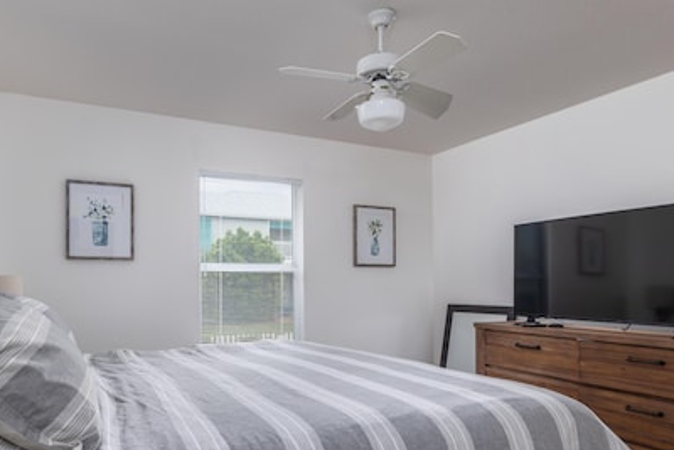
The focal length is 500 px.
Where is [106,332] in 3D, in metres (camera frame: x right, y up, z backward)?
(-1.59, -0.75, -3.30)

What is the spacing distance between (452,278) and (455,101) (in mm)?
1699

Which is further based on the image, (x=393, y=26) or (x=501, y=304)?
(x=501, y=304)

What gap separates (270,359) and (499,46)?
6.55ft

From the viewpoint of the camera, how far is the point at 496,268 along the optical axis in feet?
14.0

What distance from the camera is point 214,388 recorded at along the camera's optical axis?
169cm

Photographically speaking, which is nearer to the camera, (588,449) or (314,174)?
(588,449)

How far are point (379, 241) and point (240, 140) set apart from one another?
1522 mm

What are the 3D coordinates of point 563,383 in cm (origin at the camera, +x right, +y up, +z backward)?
(135, -96, -308)

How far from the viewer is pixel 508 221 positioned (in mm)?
4207

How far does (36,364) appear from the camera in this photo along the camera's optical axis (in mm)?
988

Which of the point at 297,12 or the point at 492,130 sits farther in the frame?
the point at 492,130

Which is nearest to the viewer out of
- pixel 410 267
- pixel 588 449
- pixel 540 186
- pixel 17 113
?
pixel 588 449

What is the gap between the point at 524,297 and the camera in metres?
3.63

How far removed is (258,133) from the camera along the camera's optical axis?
4078 millimetres

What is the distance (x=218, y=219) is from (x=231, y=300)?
2.13 feet

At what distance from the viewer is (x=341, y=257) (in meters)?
4.35

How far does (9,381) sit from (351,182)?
3721 millimetres

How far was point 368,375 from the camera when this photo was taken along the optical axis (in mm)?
1953

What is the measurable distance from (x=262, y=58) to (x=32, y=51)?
3.97 ft

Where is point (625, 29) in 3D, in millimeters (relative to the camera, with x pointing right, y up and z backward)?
(1383, 928, -2717)

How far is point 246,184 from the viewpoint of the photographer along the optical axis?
4.10m

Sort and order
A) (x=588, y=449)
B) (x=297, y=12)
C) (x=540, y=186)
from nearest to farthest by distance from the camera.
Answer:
(x=588, y=449) < (x=297, y=12) < (x=540, y=186)
